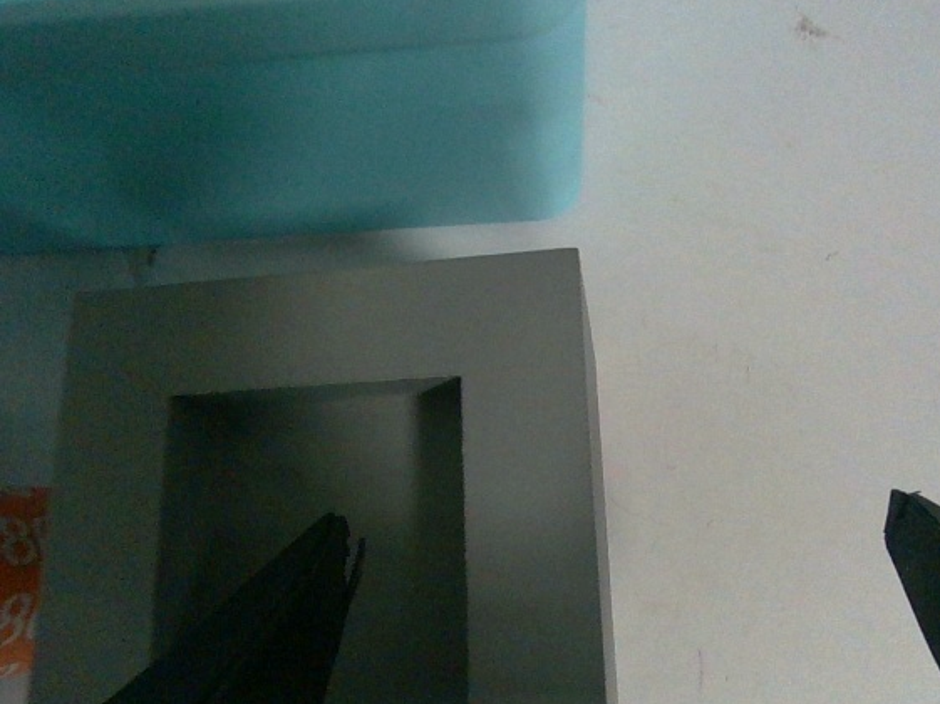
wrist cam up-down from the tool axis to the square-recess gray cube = 0.7 cm up
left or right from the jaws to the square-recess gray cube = left
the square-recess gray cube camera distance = 11.6 cm
